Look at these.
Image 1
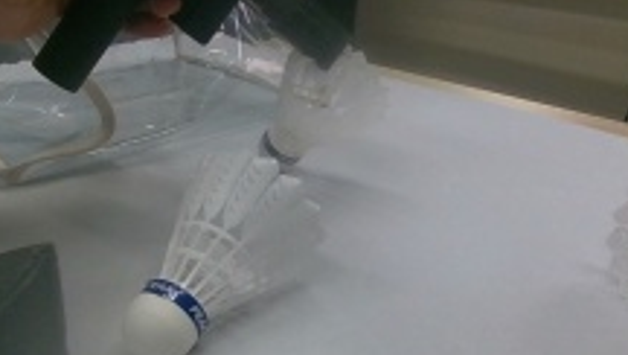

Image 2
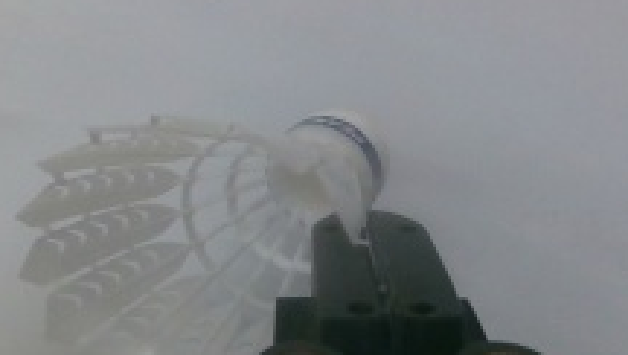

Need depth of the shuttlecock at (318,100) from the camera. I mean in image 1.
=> 34.1 centimetres
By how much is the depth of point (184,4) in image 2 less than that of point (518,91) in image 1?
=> 142.6 centimetres
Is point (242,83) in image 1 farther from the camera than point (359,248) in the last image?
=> yes
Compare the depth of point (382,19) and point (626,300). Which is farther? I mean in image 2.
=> point (382,19)
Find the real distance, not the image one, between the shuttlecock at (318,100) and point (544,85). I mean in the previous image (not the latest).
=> 141.2 centimetres
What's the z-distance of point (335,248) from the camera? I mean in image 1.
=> 29.1 centimetres
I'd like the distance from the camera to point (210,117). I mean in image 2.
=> 20.3 centimetres
